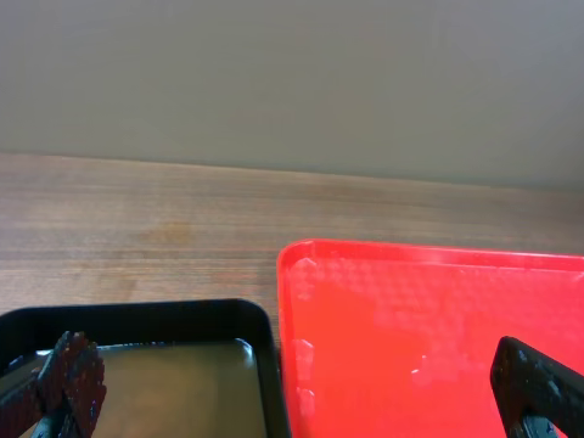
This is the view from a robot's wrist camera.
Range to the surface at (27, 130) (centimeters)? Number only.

55.5

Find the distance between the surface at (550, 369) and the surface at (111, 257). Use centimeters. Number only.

38.2

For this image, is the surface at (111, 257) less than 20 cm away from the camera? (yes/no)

No

